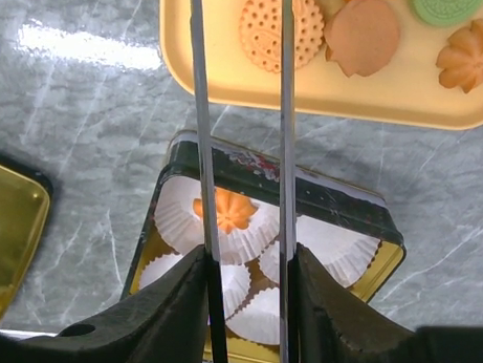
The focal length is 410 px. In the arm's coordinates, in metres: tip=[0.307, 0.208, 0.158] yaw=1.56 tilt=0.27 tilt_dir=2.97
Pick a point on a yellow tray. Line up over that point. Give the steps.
Yellow tray: at (405, 85)
Spot straight below the gripper: (251, 105)
Gap right in the image ~ 0.099 m
Gap up in the image ~ 0.012 m
Image right, in the arm's axes = (cos(yaw), sin(yaw)) = (cos(1.56), sin(1.56)) = (0.011, 1.000)
Image up, in the arm's axes = (-sin(yaw), cos(yaw)) = (-1.000, 0.011)
Move = gap right * image right + gap up * image up = 0.099 * (0.011, 1.000) + 0.012 * (-1.000, 0.011) = (-0.011, 0.099) m
Goal = tip + move = (0.307, 0.208) + (-0.011, 0.099) = (0.296, 0.307) m
Distance to move = sqrt((-0.011)**2 + 0.099**2) = 0.100 m
Lined up already (within 0.02 m)? 0.100 >= 0.02, so no
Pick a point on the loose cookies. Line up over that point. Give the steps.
Loose cookies: at (264, 28)
Spot straight below the gripper: (251, 105)
Gap right in the image ~ 0.008 m
Gap up in the image ~ 0.050 m
Image right, in the arm's axes = (cos(yaw), sin(yaw)) = (cos(1.56), sin(1.56)) = (0.011, 1.000)
Image up, in the arm's axes = (-sin(yaw), cos(yaw)) = (-1.000, 0.011)
Move = gap right * image right + gap up * image up = 0.008 * (0.011, 1.000) + 0.050 * (-1.000, 0.011) = (-0.050, 0.009) m
Goal = tip + move = (0.307, 0.208) + (-0.050, 0.009) = (0.257, 0.217) m
Distance to move = sqrt((-0.050)**2 + 0.009**2) = 0.051 m
Lined up already (within 0.02 m)? 0.051 >= 0.02, so no
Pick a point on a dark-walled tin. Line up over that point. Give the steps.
Dark-walled tin: at (332, 194)
Spot straight below the gripper: (251, 105)
Gap right in the image ~ 0.055 m
Gap up in the image ~ -0.057 m
Image right, in the arm's axes = (cos(yaw), sin(yaw)) = (cos(1.56), sin(1.56)) = (0.011, 1.000)
Image up, in the arm's axes = (-sin(yaw), cos(yaw)) = (-1.000, 0.011)
Move = gap right * image right + gap up * image up = 0.055 * (0.011, 1.000) + (-0.057) * (-1.000, 0.011) = (0.058, 0.054) m
Goal = tip + move = (0.307, 0.208) + (0.058, 0.054) = (0.365, 0.262) m
Distance to move = sqrt(0.058**2 + 0.054**2) = 0.079 m
Lined up already (within 0.02 m)? 0.079 >= 0.02, so no
